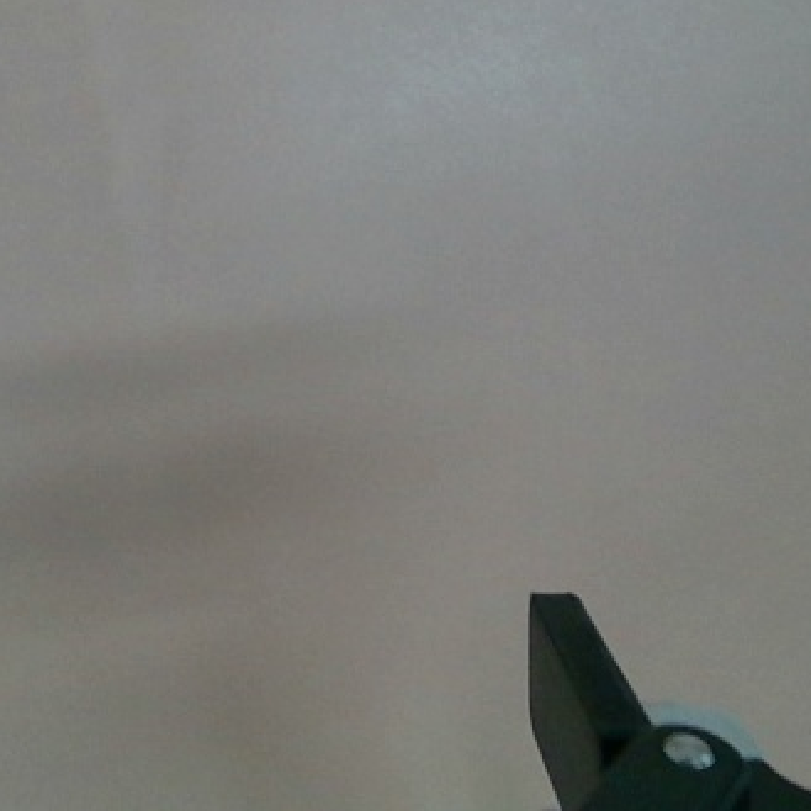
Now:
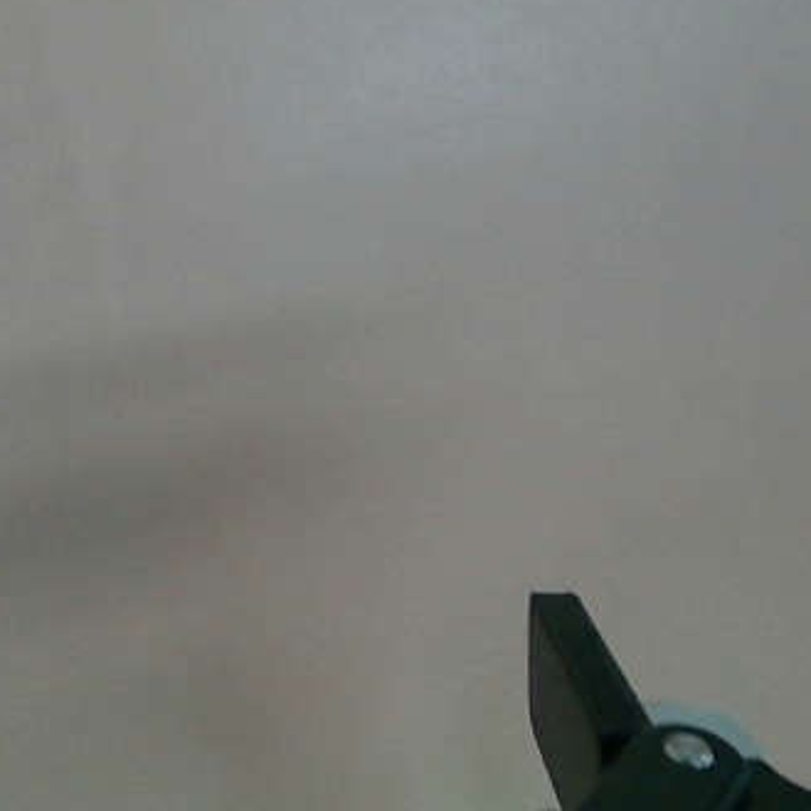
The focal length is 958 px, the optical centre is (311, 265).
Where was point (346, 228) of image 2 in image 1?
[378, 235]
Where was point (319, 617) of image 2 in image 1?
[334, 622]
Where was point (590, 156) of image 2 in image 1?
[625, 174]
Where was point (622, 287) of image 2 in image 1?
[651, 306]
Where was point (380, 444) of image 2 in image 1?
[403, 453]
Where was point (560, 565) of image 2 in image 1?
[577, 581]
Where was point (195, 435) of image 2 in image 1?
[219, 435]
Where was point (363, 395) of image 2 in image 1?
[388, 403]
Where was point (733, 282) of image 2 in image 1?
[762, 306]
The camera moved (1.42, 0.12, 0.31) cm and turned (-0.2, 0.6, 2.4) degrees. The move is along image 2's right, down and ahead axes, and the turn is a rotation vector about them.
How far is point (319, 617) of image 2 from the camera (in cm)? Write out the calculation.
Same point in image 1: (334, 622)
Lens distortion: small
Without the rotation = (334, 622) rotated by (0.2, -0.6, -2.4) degrees = (339, 617)
Disparity in x = 339 - 319 = 20 px
Pixels from centre = 339 - 311 = 28 px
Depth = (focal length × move right - pixels from centre × move ahead) / disparity = (958 × 1.42 - 28 × 0.31) / 20 = (1360.36 - 8.68) / 20 = 1351.68 / 20 = 67.6 cm
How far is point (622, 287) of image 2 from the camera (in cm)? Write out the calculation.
Same point in image 1: (651, 306)
Lens distortion: small
Without the rotation = (651, 306) rotated by (0.2, -0.6, -2.4) degrees = (641, 288)
Disparity in x = 641 - 622 = 19 px
Pixels from centre = 641 - 311 = 330 px
Depth = (focal length × move right - pixels from centre × move ahead) / disparity = (958 × 1.42 - 330 × 0.31) / 19 = (1360.36 - 102.3) / 19 = 1258.06 / 19 = 66.2 cm
